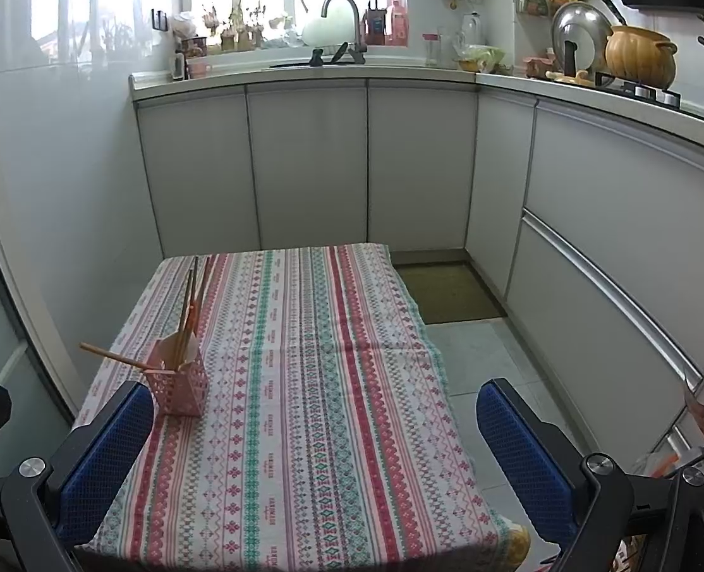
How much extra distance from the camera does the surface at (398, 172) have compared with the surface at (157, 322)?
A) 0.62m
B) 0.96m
A
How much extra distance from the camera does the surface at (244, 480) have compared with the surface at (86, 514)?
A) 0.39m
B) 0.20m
A
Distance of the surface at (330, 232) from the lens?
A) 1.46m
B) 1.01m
A
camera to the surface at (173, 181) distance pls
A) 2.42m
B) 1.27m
B
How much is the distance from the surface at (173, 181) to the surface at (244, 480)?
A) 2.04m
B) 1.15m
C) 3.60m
B
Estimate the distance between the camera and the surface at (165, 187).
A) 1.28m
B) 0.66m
A
